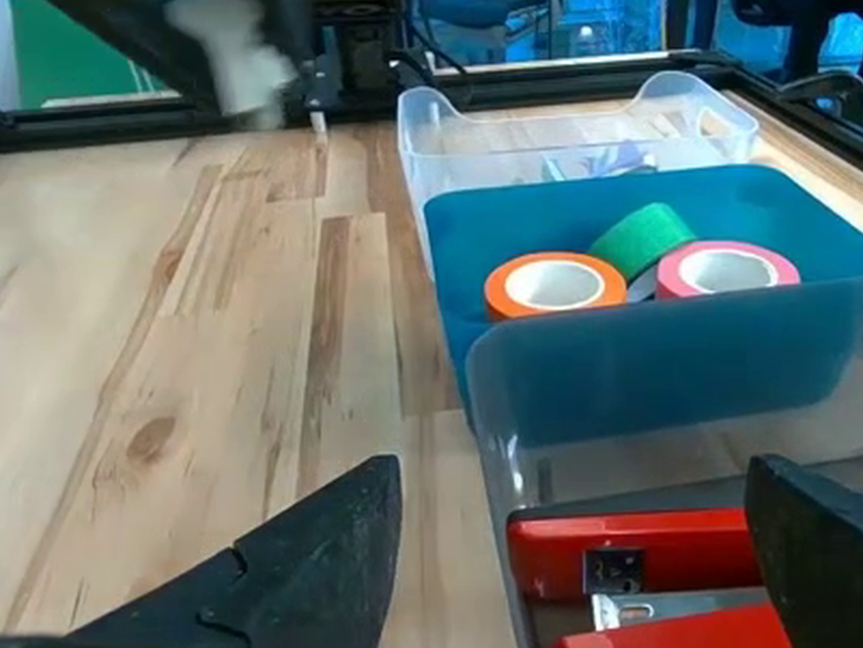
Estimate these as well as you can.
How much space is there between your fingertips and the blue bin at <737, 201>? Tell me briefly. -> The separation between the fingertips and the blue bin at <737, 201> measures 29.9 cm.
